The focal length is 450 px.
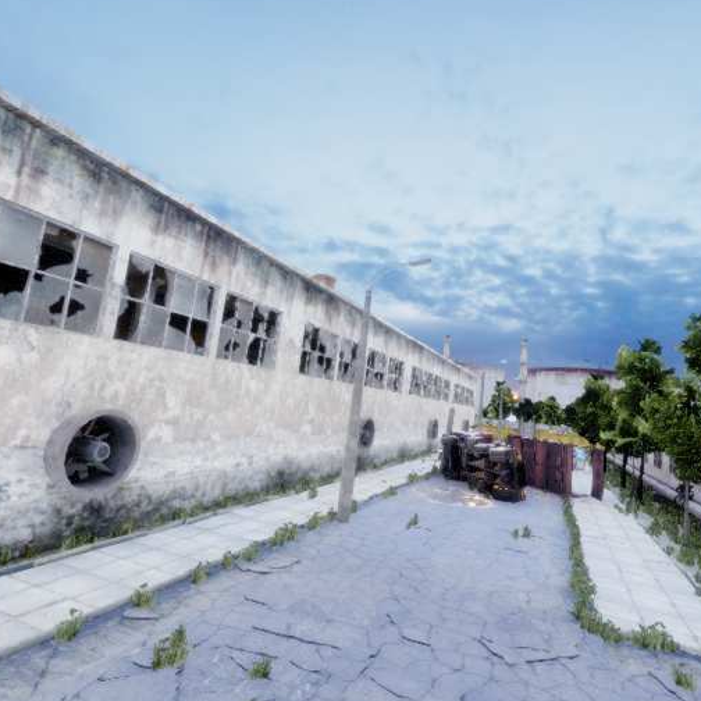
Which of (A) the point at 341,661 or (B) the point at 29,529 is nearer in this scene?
(A) the point at 341,661

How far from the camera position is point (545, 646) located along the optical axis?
28.9ft

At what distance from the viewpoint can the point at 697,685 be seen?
782 centimetres

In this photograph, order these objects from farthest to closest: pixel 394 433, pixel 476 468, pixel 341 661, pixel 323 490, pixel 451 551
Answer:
pixel 394 433, pixel 476 468, pixel 323 490, pixel 451 551, pixel 341 661

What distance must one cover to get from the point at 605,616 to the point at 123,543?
12.5 m

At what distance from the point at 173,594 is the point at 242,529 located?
5.18 metres

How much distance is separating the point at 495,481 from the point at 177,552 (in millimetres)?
18058

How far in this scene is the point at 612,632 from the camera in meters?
9.17

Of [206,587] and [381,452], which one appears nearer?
[206,587]

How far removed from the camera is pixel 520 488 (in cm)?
2346

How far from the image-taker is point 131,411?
13657 mm

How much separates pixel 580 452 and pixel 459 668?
40.8m

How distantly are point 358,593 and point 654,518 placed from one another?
19954 millimetres

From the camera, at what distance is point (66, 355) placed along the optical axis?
1185 centimetres

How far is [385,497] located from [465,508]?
378cm

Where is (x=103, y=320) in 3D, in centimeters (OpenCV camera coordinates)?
(-664, -82, 1271)

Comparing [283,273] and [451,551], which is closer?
[451,551]

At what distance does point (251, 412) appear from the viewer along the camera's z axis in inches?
735

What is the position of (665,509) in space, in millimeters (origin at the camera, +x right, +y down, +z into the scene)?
(17810, 8992, 23968)

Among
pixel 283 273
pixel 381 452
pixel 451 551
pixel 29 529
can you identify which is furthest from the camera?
pixel 381 452

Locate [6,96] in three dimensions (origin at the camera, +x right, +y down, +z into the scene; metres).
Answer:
(-7.20, -5.36, 9.85)

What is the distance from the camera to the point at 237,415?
17.9m

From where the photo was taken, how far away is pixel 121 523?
13.7m
